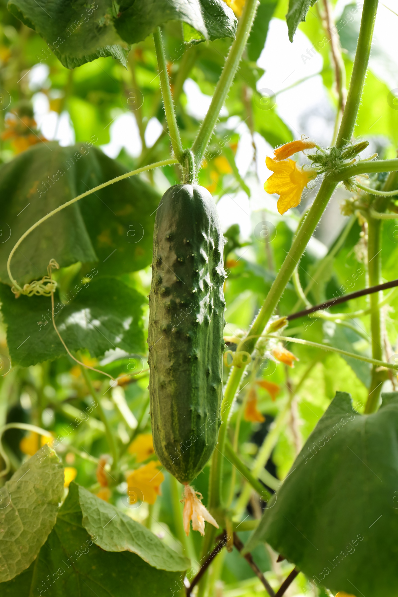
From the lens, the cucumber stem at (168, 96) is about 28.8cm away.
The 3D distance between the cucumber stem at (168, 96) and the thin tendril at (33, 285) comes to 11.7cm.
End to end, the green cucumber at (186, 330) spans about 11.4cm.
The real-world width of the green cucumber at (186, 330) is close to 2.7cm.
